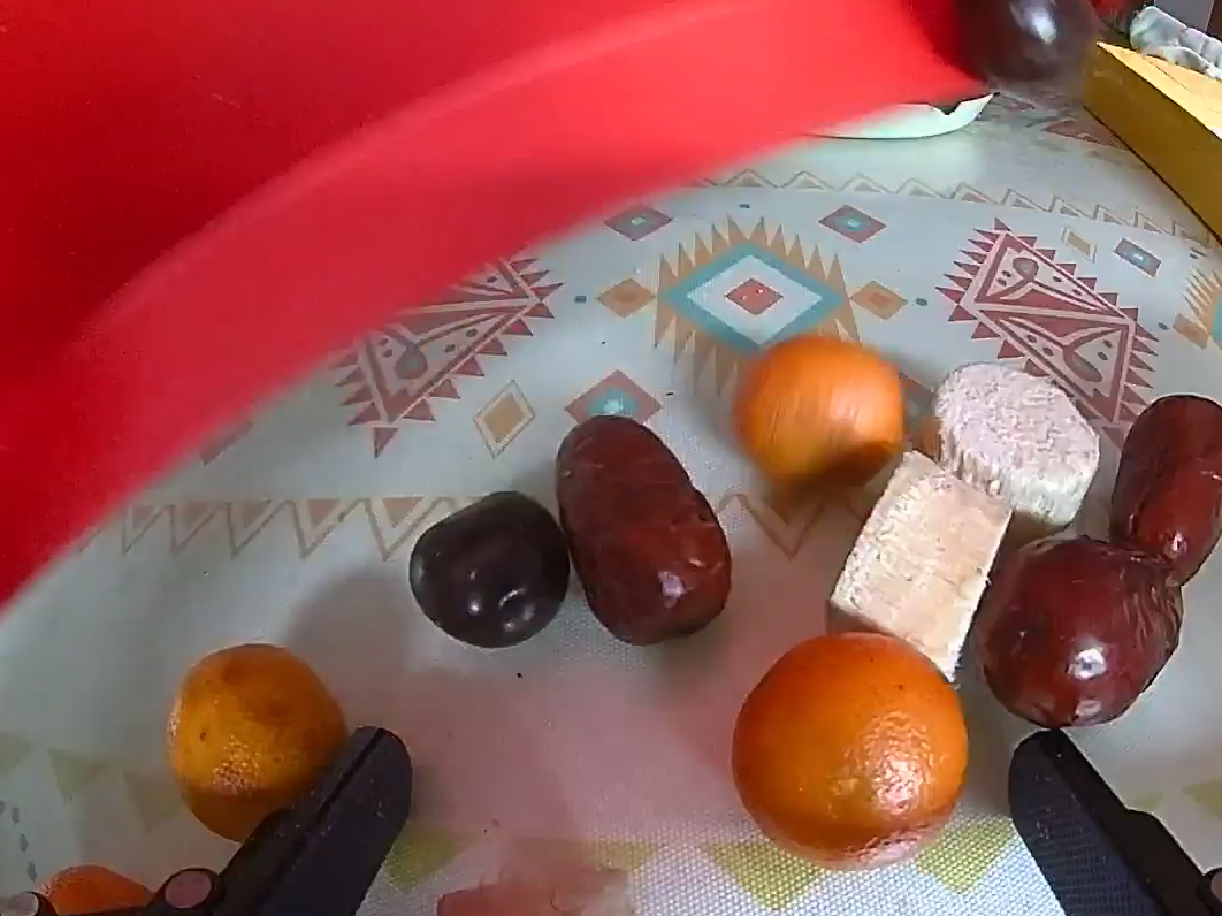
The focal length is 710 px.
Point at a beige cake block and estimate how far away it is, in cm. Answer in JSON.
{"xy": [916, 570], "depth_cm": 10.3}
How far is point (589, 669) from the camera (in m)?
0.124
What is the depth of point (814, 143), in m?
0.254
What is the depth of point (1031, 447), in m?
0.116
